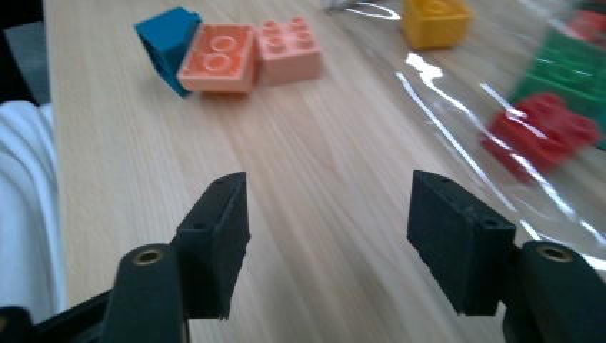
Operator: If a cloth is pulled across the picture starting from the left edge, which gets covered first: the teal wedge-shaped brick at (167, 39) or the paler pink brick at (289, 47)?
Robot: The teal wedge-shaped brick.
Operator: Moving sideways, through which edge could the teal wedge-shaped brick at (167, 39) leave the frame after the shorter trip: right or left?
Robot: Left.
